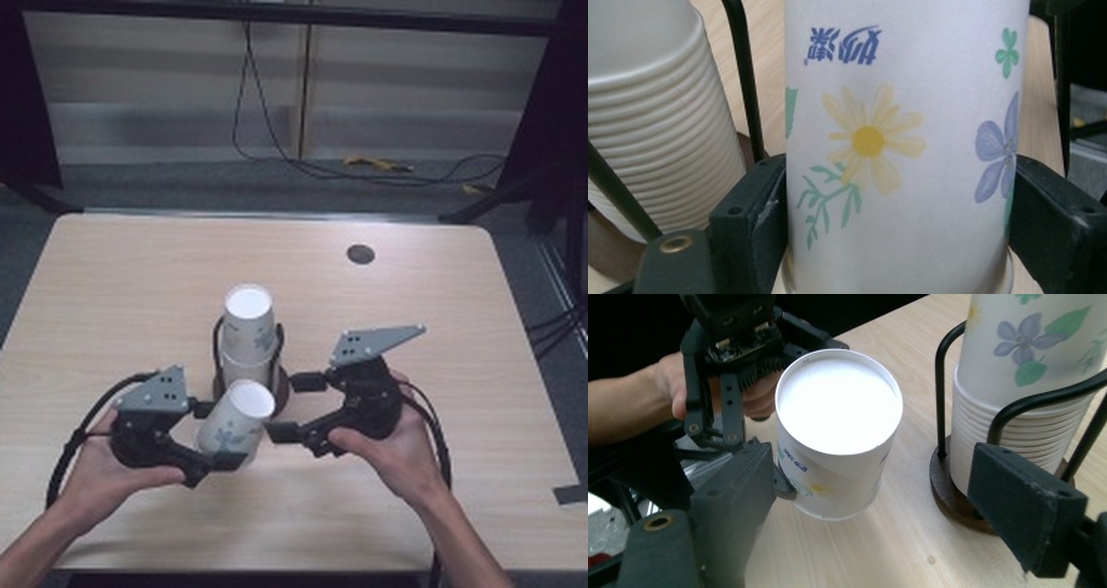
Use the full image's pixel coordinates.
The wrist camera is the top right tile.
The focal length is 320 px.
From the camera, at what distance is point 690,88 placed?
125 millimetres

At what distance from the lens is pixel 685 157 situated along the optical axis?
137mm

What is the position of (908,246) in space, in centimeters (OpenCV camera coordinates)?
(1.1, 1.8, 5.8)

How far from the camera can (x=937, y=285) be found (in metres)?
0.059

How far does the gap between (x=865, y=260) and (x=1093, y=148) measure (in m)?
1.552

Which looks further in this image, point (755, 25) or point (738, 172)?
point (755, 25)

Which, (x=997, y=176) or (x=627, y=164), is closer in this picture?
(x=997, y=176)

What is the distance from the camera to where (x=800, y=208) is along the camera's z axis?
6.7 cm

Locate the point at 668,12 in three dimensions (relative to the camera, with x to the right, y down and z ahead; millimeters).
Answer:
(-58, -44, 109)

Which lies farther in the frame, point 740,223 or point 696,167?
point 696,167

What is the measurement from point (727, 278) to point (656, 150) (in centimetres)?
8.1

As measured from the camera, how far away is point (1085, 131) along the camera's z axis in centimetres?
119.7

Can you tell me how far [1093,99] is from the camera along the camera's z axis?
1.536 m

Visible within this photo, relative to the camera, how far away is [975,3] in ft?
0.166

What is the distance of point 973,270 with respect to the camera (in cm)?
6.1

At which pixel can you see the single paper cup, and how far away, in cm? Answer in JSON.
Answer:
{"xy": [899, 154], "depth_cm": 5.5}

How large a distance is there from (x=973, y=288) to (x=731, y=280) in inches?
1.91

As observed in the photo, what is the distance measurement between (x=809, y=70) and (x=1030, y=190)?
0.054m
